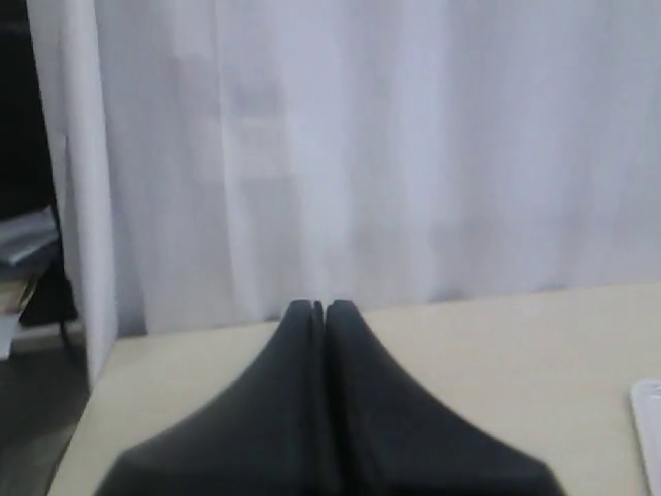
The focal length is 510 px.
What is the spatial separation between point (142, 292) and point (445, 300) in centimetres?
40.8

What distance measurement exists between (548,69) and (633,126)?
0.140 meters

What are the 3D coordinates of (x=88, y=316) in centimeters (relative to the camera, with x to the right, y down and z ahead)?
(-28.4, 10.8, 60.6)

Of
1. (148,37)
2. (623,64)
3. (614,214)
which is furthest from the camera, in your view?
(614,214)

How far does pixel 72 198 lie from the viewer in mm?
550

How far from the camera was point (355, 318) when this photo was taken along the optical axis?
104mm

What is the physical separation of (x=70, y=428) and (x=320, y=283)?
32.8 centimetres

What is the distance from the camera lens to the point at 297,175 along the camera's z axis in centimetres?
59.0

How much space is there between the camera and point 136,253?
24.41 inches

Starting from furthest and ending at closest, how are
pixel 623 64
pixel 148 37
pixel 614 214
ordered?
pixel 614 214 > pixel 623 64 > pixel 148 37

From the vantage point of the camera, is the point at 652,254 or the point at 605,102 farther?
the point at 652,254

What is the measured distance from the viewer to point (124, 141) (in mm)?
548

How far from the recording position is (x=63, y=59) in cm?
48.7

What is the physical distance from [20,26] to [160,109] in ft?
0.750

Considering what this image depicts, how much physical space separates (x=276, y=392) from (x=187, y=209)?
545 millimetres

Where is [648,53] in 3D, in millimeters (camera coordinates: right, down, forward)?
(358, -192, 575)

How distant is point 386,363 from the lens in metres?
0.086

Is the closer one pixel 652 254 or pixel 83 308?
pixel 83 308

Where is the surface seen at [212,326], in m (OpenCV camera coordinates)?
(-0.157, 0.136, 0.688)

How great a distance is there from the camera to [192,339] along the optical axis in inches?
26.80

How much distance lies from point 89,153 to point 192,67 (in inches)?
5.37

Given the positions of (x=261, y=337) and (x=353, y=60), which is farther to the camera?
(x=261, y=337)

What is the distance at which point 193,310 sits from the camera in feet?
2.209
